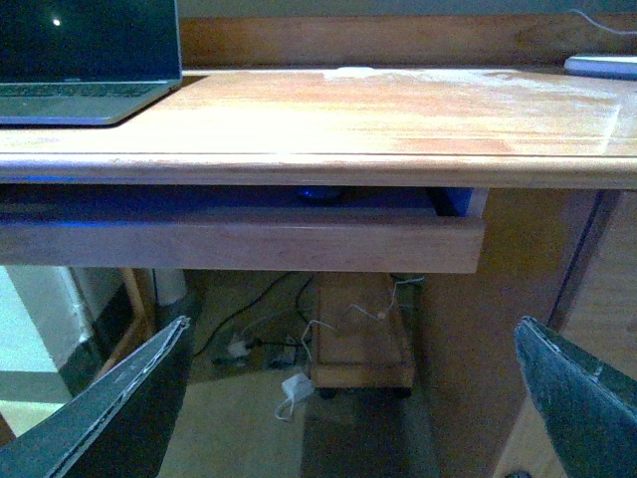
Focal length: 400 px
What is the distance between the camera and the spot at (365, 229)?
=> 34.2 centimeters.
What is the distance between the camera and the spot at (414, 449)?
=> 92.7 centimeters.
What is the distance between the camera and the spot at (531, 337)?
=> 9.5 centimeters.
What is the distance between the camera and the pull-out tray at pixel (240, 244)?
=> 35.3 centimeters.
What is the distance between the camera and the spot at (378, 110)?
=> 43.8 centimeters.
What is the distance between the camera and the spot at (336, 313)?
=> 120.7 centimeters.
